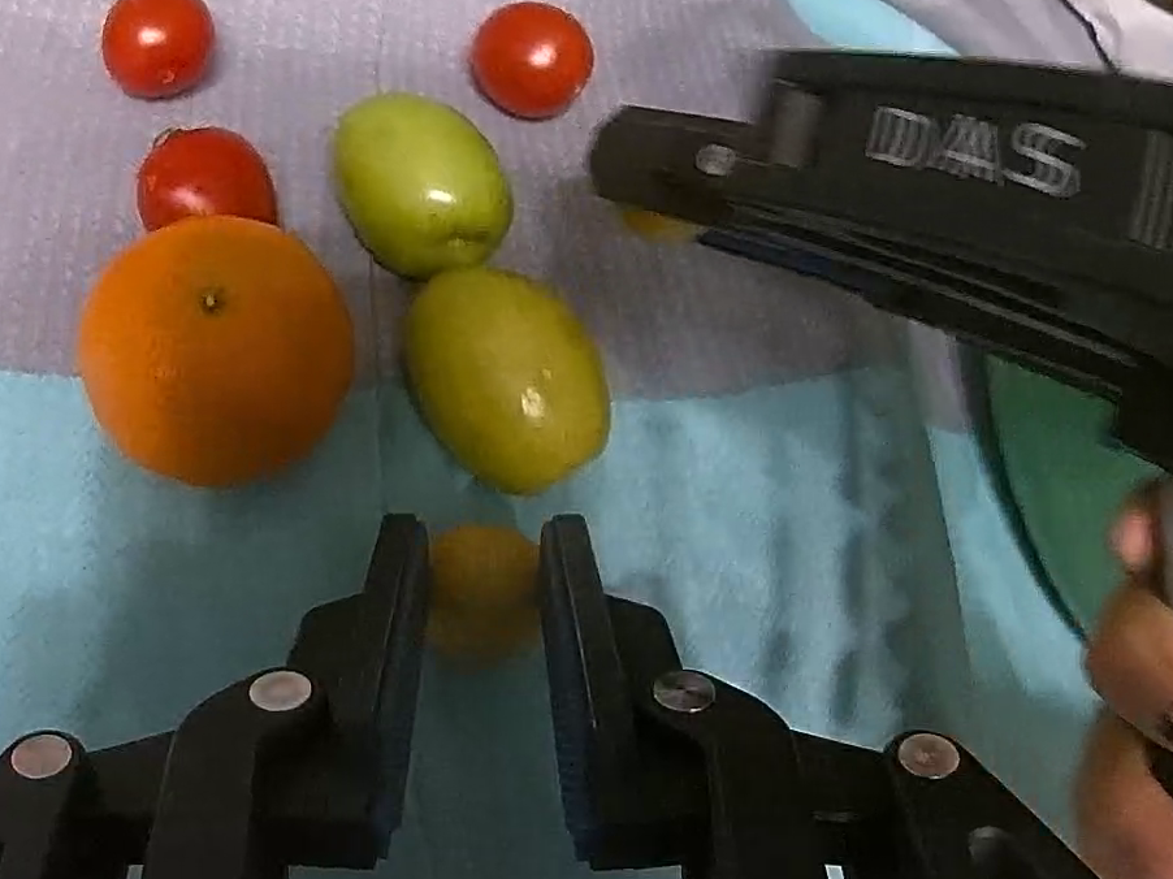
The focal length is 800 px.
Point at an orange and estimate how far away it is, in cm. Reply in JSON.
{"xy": [212, 337], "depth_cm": 11.3}
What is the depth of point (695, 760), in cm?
7.1
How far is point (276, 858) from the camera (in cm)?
6.1
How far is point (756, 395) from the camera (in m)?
0.179
